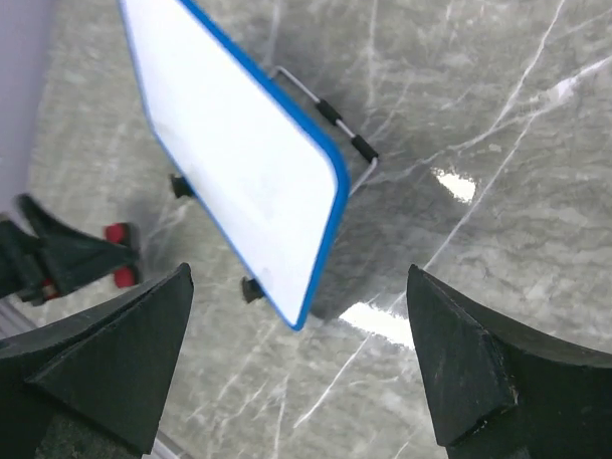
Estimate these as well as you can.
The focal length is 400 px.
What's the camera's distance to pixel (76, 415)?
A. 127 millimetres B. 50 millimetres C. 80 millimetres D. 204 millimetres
C. 80 millimetres
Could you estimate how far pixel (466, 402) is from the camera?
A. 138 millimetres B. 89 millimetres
B. 89 millimetres
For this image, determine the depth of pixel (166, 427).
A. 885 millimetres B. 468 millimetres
B. 468 millimetres
